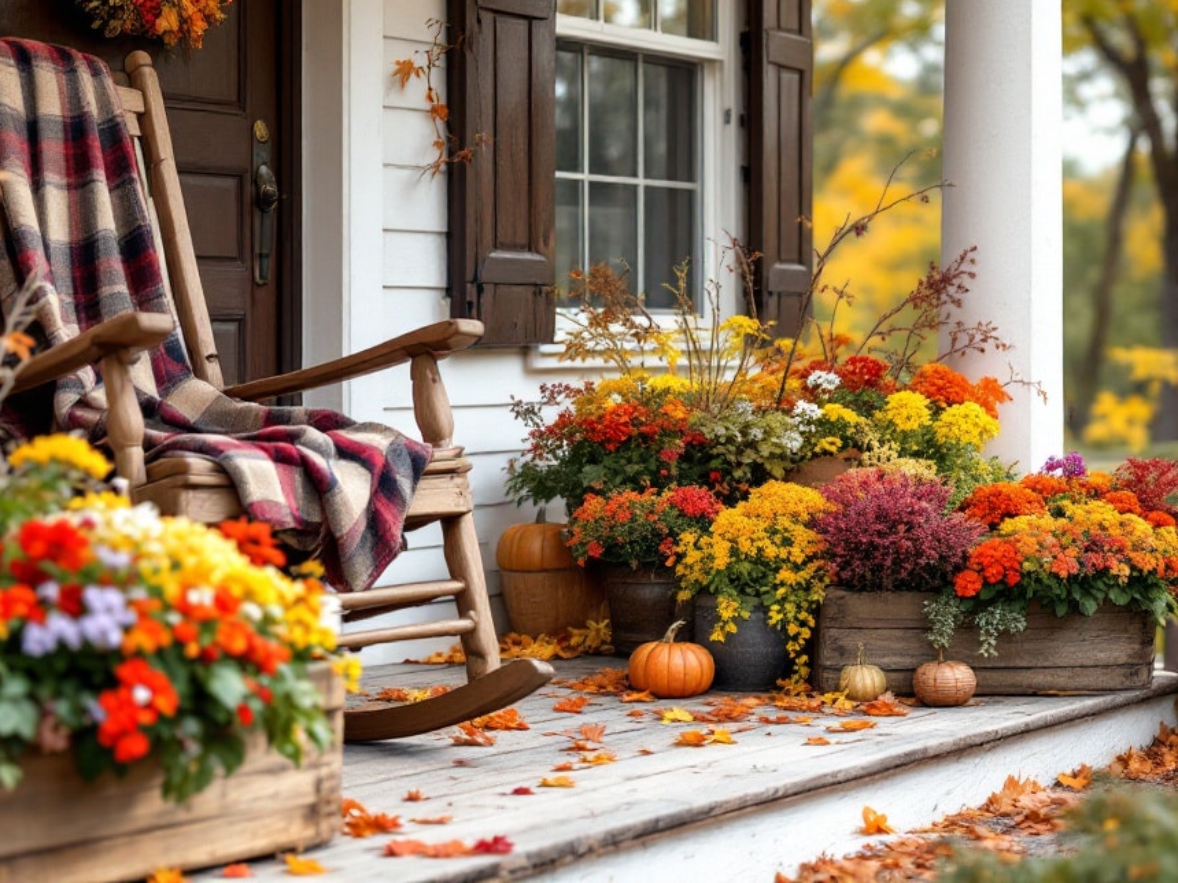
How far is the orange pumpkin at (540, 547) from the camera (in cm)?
385.9
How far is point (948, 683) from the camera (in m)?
3.217
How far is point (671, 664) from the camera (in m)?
3.291
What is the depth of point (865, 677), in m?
3.238
